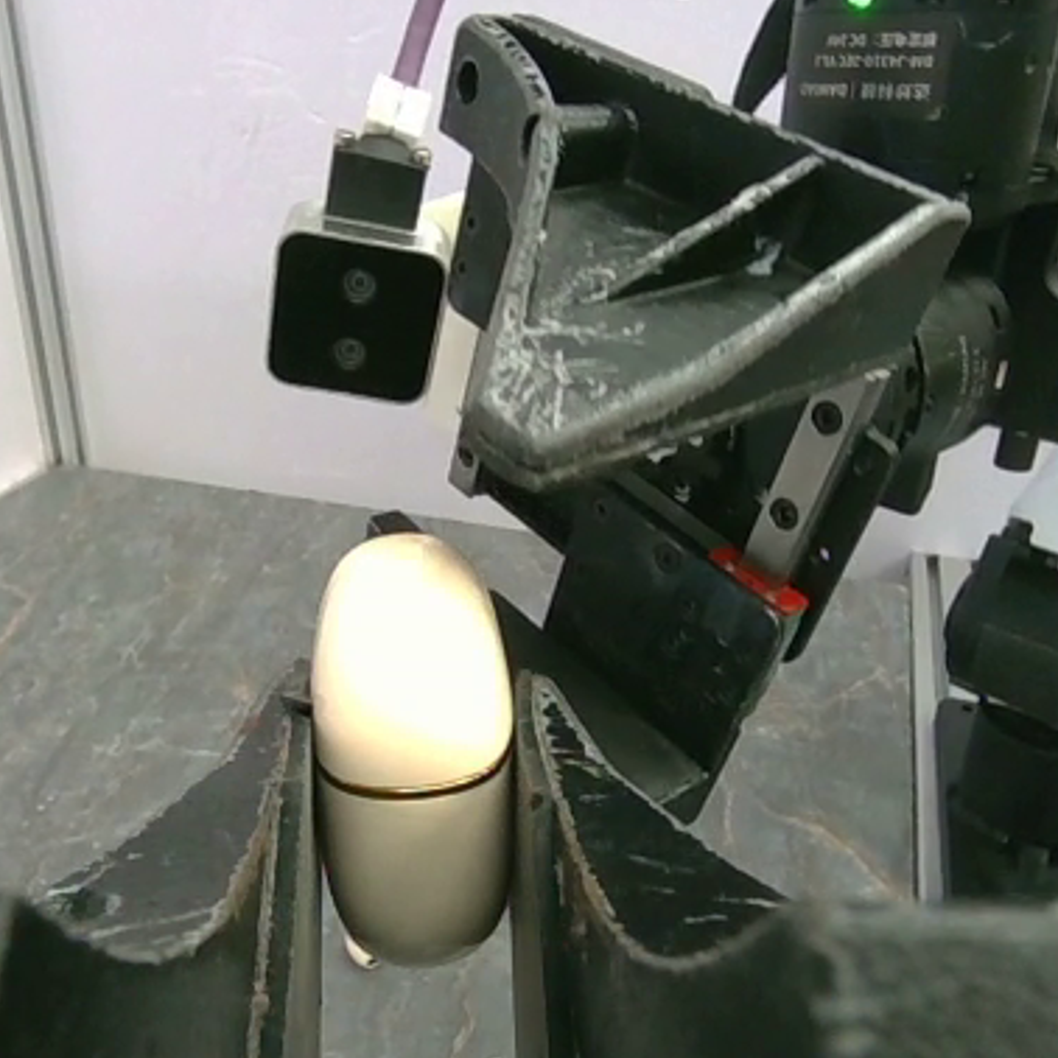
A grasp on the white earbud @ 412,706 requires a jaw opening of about 0.8 inches.
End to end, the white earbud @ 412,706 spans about 2.0 inches.
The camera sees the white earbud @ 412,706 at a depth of 4.5 inches.
